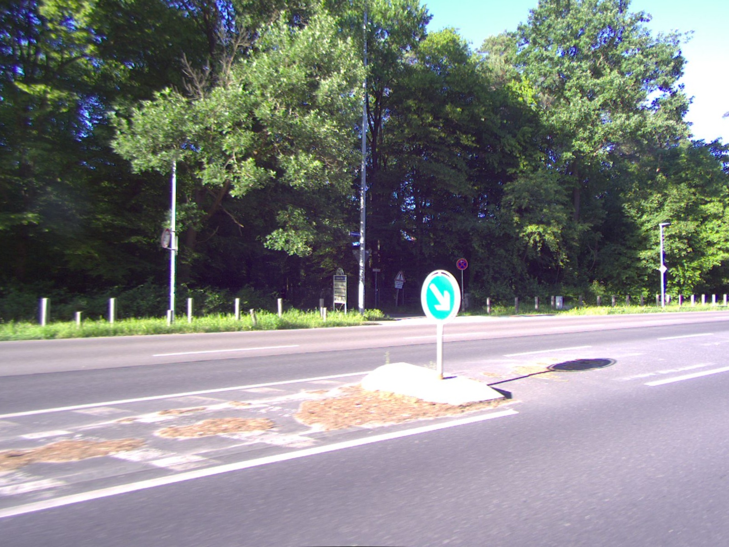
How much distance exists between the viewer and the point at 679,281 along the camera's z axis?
1387 inches

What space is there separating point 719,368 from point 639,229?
96.0 ft

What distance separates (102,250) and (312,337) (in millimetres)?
11257

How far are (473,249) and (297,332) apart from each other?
69.0 feet

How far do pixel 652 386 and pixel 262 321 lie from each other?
9.86 m

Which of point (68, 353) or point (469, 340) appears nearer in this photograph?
point (68, 353)

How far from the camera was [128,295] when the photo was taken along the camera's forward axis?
16402 millimetres

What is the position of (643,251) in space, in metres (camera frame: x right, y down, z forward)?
(19.30, -1.43, 31.43)

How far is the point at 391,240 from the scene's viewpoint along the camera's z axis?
27.9 meters

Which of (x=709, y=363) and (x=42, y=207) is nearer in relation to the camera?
(x=709, y=363)

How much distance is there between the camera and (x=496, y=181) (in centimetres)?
3082

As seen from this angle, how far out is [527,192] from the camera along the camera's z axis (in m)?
26.9

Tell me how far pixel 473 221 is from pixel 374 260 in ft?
27.3

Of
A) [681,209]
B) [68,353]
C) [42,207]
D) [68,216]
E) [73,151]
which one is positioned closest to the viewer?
[68,353]

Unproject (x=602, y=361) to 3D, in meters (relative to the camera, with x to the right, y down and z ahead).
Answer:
(4.36, 1.55, 8.30)

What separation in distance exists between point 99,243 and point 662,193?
36.1 m

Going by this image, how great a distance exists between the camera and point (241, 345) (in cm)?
909

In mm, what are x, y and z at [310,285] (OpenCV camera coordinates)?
(-5137, 1084, 42784)

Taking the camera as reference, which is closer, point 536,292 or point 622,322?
point 622,322

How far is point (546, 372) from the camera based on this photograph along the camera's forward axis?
7.20 m

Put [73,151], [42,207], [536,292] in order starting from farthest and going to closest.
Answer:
[536,292] → [42,207] → [73,151]

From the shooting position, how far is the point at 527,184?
2673cm

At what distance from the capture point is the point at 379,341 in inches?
398
